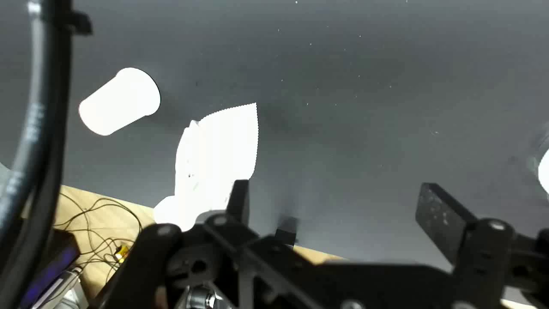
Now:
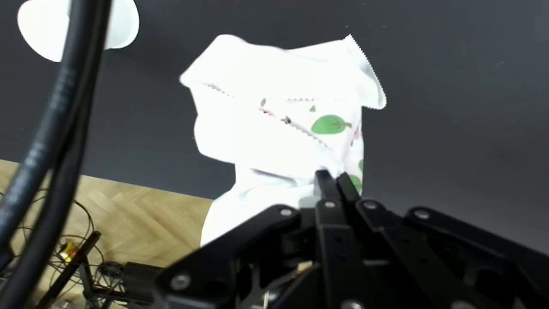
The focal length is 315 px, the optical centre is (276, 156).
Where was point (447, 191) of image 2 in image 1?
[413, 231]
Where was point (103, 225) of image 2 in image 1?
hidden
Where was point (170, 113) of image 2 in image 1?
hidden
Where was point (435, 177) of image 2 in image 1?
[401, 219]
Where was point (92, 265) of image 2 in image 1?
hidden
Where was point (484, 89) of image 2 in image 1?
[429, 151]
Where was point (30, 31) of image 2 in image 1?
[87, 117]
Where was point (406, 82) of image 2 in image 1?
[362, 144]
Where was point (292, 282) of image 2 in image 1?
on the gripper
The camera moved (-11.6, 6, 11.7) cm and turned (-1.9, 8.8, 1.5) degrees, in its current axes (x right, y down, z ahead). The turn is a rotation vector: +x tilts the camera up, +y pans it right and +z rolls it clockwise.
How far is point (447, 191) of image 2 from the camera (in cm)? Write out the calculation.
Same point in image 1: (413, 231)
Lens distortion: small
Without the rotation = (413, 231) rotated by (1.9, -8.8, -1.5) degrees = (360, 214)
Parallax in x = 360 - 447 = -87 px
Pixels from centre = 360 - 276 = 84 px
Depth = (focal length * move right - pixels from centre * move ahead) / parallax = (315 * (-11.6) - 84 * 11.7) / (-87) = (-3654 - 982.8) / (-87) = -4636.8 / (-87) = 53.3 cm
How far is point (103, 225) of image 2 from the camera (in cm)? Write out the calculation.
Same point in image 1: hidden, so can't triangulate
Depth by eye ~ 180.4 cm
